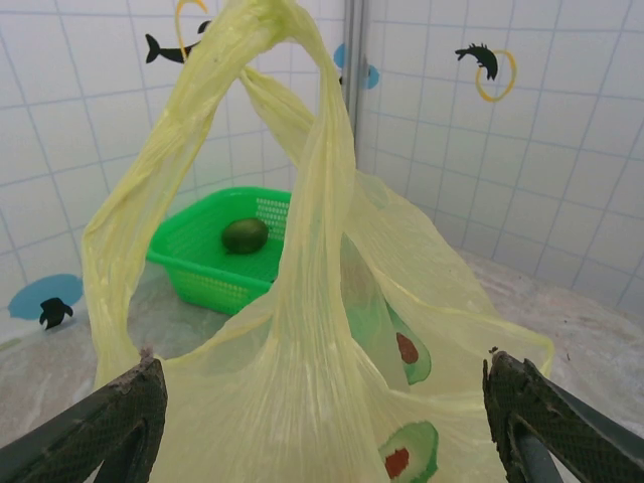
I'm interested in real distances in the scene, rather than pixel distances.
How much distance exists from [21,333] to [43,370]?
0.10 meters

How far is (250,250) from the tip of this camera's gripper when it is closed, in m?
0.60

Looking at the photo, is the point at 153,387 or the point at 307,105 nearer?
the point at 153,387

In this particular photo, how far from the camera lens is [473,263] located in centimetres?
69.2

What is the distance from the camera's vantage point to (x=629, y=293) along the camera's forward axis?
64.0 centimetres

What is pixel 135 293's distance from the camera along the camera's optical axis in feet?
1.96

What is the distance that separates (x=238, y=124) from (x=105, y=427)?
664 millimetres

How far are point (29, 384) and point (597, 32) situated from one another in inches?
34.13

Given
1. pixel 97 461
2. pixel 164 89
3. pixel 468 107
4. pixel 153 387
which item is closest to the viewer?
pixel 97 461

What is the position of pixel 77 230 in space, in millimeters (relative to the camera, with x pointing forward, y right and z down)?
(541, -336, -17)

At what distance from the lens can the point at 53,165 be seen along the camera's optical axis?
1.614 ft

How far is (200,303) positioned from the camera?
0.56 m

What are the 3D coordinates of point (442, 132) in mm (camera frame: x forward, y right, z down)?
(760, 235, -215)

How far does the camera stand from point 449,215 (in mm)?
811

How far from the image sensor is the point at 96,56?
48.8cm

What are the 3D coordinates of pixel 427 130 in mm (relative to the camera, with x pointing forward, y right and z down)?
(779, 210, -224)

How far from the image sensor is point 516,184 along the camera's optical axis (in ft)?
2.30

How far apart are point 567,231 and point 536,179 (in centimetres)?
10.4

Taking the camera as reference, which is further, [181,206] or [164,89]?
[181,206]

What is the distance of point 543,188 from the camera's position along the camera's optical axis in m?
0.67

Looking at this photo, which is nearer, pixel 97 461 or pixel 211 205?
pixel 97 461

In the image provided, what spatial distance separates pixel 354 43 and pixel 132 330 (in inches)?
26.07

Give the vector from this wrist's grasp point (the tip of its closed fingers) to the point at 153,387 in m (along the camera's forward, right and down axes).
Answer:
(-0.007, -0.039, 0.000)

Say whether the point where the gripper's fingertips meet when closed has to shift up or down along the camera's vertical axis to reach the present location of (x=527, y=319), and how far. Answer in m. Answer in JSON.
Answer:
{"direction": "down", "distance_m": 0.076}

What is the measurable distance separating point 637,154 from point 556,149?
106mm

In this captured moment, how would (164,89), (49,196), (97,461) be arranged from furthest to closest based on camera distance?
(164,89) → (49,196) → (97,461)

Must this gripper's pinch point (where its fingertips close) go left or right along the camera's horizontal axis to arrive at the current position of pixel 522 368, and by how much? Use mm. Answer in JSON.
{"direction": "right", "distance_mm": 41}
